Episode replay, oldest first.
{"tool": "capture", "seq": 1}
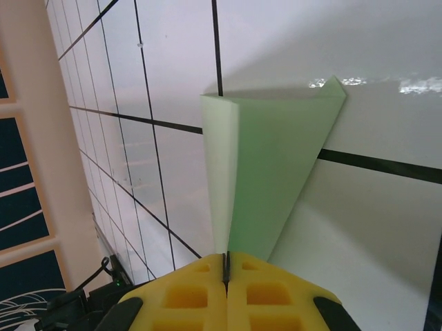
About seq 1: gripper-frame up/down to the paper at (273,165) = 3.3 cm up.
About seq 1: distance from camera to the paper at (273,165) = 8.9 cm.
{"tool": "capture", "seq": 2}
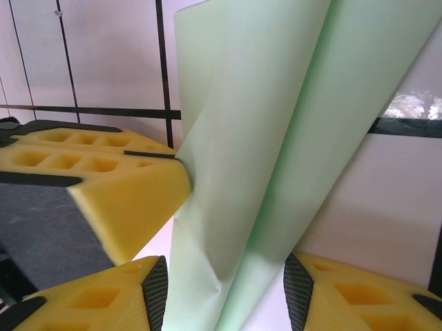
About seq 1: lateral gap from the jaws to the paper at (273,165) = 1.5 cm right.
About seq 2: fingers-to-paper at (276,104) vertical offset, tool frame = 5.6 cm up.
